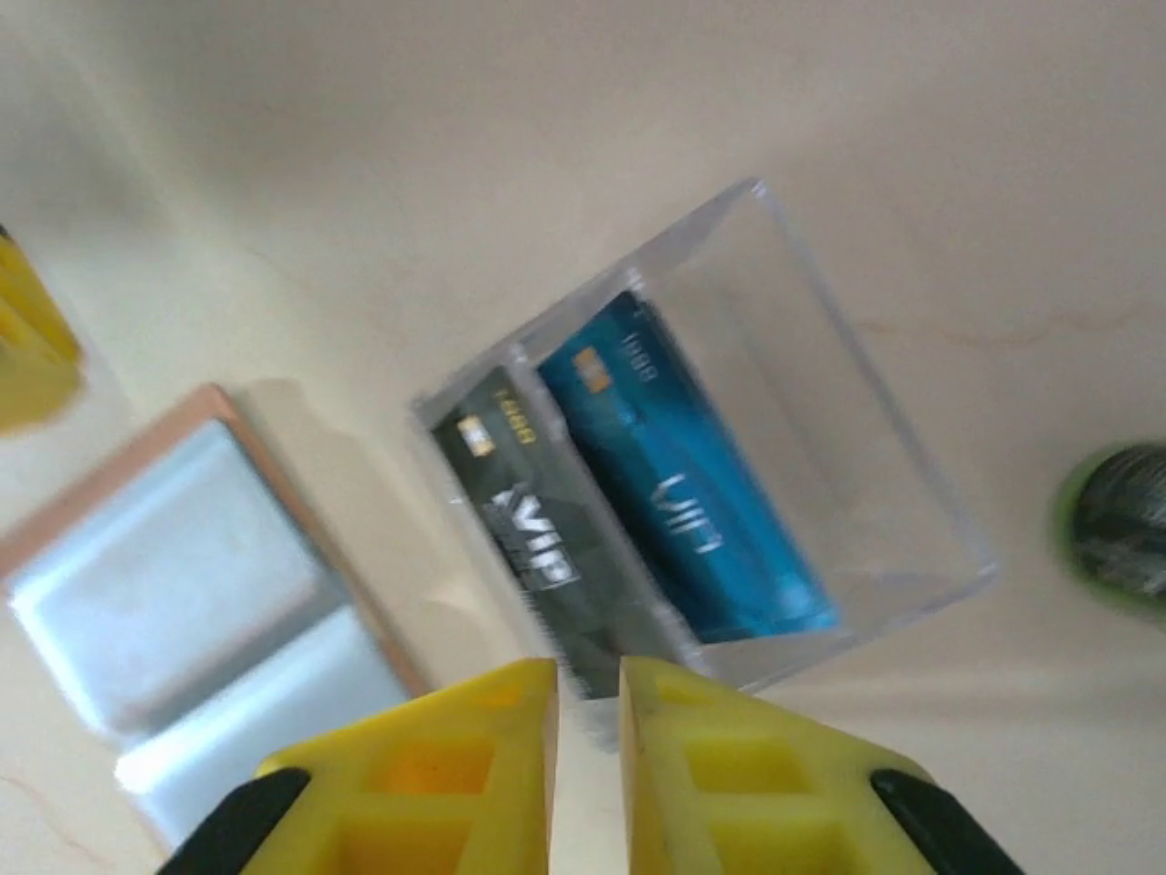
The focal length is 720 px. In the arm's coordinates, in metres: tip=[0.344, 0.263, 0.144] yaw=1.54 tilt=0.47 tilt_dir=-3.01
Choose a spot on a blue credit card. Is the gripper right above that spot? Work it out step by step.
Blue credit card: pixel (669, 469)
Going straight down, the gripper lands at: (614, 572)
Gap right in the picture ≈ 0.012 m
Gap up in the picture ≈ 0.025 m
Picture right, in the arm's axes = (cos(yaw), sin(yaw)) = (cos(1.54), sin(1.54)) = (0.031, 1.000)
Picture up, in the arm's axes = (-sin(yaw), cos(yaw)) = (-1.000, 0.031)
Move = gap right × picture right + gap up × picture up = 0.012 × (0.031, 1.000) + 0.025 × (-1.000, 0.031) = (-0.025, 0.013) m
Goal = tip + move = (0.344, 0.263) + (-0.025, 0.013) = (0.319, 0.276) m
Distance to move = √((-0.025)² + 0.013²) = 0.028 m
Lined up (within 0.02 m)? 0.028 ≥ 0.02, so no
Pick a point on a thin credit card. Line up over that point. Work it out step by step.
Thin credit card: pixel (523, 491)
Going straight down, the gripper lands at: (614, 572)
Gap right in the picture ≈ -0.025 m
Gap up in the picture ≈ 0.018 m
Picture right, in the arm's axes = (cos(yaw), sin(yaw)) = (cos(1.54), sin(1.54)) = (0.031, 1.000)
Picture up, in the arm's axes = (-sin(yaw), cos(yaw)) = (-1.000, 0.031)
Move = gap right × picture right + gap up × picture up = -0.025 × (0.031, 1.000) + 0.018 × (-1.000, 0.031) = (-0.019, -0.024) m
Goal = tip + move = (0.344, 0.263) + (-0.019, -0.024) = (0.325, 0.239) m
Distance to move = √((-0.019)² + (-0.024)²) = 0.031 m
Lined up before moving (within 0.02 m)? 0.031 ≥ 0.02, so no
